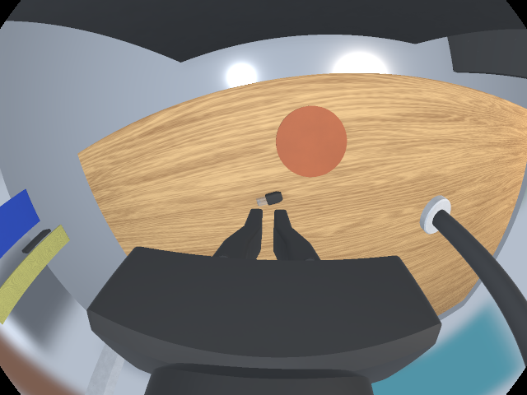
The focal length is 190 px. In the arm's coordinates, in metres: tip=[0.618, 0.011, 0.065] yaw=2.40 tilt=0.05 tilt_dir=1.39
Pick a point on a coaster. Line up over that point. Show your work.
Coaster: at (311, 141)
Spot straight below the gripper: (266, 160)
Error right in the image ≈ 0.062 m
Error up in the image ≈ 0.031 m
Image right, in the arm's axes = (cos(yaw), sin(yaw)) = (cos(2.40), sin(2.40)) = (-0.737, 0.675)
Image up, in the arm's axes = (-sin(yaw), cos(yaw)) = (-0.675, -0.737)
Move = error right × image right + error up × image up = 0.062 × (-0.737, 0.675) + 0.031 × (-0.675, -0.737) = (-0.067, 0.019) m
Target = tip + move = (0.618, 0.011) + (-0.067, 0.019) = (0.551, 0.030) m
Length of the move = √((-0.067)² + 0.019²) = 0.070 m
Lined up to begin with (within 0.02 m)? 0.070 ≥ 0.02, so no
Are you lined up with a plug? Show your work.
Plug: at (270, 198)
Spot straight below the gripper: (266, 160)
Error right in the image ≈ 0.007 m
Error up in the image ≈ -0.056 m
Image right, in the arm's axes = (cos(yaw), sin(yaw)) = (cos(2.40), sin(2.40)) = (-0.737, 0.675)
Image up, in the arm's axes = (-sin(yaw), cos(yaw)) = (-0.675, -0.737)
Move = error right × image right + error up × image up = 0.007 × (-0.737, 0.675) + (-0.056) × (-0.675, -0.737) = (0.033, 0.046) m
Target = tip + move = (0.618, 0.011) + (0.033, 0.046) = (0.651, 0.057) m
Length of the move = √(0.033² + 0.046²) = 0.057 m
Lined up (within 0.02 m)? 0.057 ≥ 0.02, so no
